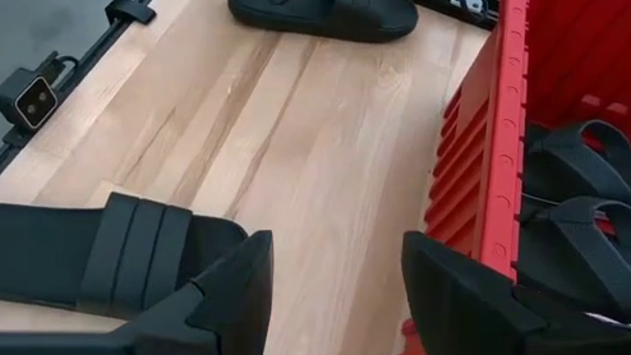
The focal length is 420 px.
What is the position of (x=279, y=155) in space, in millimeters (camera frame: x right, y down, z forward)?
(-43, -26, 474)

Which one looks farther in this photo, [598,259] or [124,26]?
[124,26]

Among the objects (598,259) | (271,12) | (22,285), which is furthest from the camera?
(271,12)

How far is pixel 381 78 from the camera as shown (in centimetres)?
56.6

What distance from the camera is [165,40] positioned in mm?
526

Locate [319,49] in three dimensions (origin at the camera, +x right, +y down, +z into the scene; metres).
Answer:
(0.005, -0.178, 0.572)

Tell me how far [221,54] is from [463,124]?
1.019ft

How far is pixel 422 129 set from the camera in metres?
0.54

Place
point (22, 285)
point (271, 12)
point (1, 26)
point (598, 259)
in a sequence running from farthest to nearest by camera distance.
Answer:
1. point (1, 26)
2. point (271, 12)
3. point (598, 259)
4. point (22, 285)

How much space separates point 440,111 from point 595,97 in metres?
0.18

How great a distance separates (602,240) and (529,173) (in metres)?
0.11

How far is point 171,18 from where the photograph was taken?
1.796 feet

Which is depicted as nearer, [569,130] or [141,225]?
[141,225]

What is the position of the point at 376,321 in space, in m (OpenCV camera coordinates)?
(0.058, 0.139, 0.403)

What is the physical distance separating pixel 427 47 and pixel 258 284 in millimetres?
599

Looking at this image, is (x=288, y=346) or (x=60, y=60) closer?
(x=288, y=346)

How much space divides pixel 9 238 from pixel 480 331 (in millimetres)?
408

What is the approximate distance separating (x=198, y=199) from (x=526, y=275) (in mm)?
345

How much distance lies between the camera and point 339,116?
1.705ft

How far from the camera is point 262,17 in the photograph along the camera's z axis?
1.800 ft

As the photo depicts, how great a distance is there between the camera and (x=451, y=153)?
1.499 ft

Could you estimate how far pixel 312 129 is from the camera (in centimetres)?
50.2

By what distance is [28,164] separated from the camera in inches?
16.15
